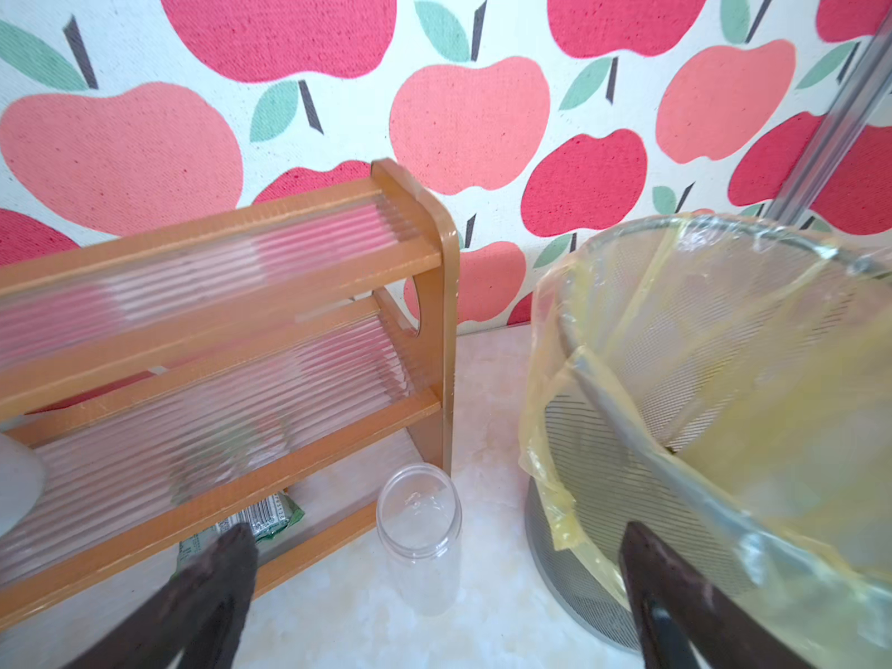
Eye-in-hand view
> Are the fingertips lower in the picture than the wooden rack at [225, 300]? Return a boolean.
true
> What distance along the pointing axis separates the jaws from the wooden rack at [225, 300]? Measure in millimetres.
about 102 mm
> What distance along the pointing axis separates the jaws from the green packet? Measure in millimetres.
about 178 mm
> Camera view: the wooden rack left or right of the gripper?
left
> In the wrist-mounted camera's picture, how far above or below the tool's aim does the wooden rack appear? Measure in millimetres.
19 mm up
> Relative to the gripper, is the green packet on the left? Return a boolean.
true
